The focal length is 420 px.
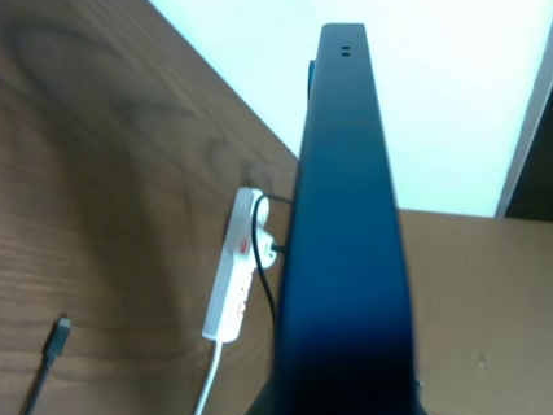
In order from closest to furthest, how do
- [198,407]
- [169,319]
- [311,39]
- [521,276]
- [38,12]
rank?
[38,12] → [311,39] → [169,319] → [198,407] → [521,276]

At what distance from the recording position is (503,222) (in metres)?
0.88

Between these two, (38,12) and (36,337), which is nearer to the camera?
(38,12)

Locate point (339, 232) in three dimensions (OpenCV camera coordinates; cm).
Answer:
(1.0, 0.4, 6.6)

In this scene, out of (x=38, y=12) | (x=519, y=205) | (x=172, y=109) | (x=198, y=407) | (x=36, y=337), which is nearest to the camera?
(x=38, y=12)

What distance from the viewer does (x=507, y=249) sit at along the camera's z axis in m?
0.86

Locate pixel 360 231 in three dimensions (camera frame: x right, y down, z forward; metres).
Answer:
(0.014, 0.004, 0.066)

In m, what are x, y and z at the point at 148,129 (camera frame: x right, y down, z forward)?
(-0.124, -0.077, 0.433)

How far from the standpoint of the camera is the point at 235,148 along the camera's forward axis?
0.58m

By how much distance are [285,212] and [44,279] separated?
453 millimetres

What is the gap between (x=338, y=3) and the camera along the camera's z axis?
0.37m

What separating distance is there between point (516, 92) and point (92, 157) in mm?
454

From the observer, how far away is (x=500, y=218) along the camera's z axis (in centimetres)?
88.9

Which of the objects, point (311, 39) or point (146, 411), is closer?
point (311, 39)

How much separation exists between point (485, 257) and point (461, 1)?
2.207 ft

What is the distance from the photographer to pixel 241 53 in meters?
0.47

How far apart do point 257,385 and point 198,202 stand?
457 millimetres

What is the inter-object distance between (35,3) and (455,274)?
861 millimetres

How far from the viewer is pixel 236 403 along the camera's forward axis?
0.216 ft

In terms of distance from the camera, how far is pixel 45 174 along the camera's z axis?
13.52 inches

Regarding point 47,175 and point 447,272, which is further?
point 447,272

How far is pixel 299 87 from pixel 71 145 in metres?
0.27

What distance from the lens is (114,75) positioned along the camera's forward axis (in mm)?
389
